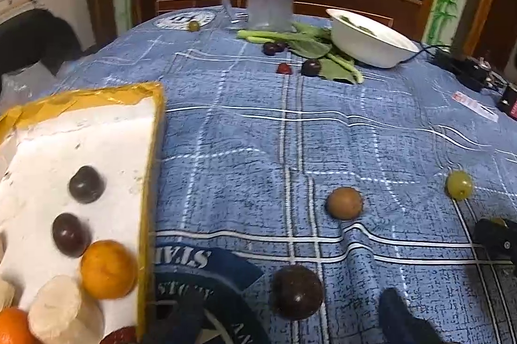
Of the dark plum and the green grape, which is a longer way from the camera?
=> The green grape.
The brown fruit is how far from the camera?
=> ~0.176 meters.
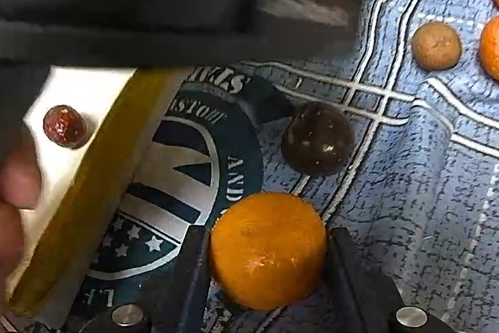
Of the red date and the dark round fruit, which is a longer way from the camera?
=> The red date.
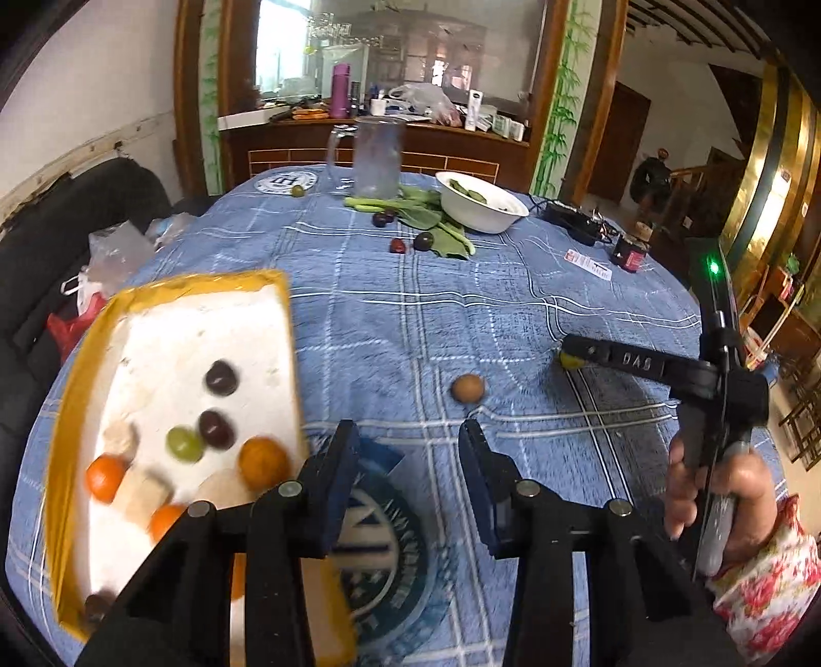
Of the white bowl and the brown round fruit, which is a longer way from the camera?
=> The white bowl.
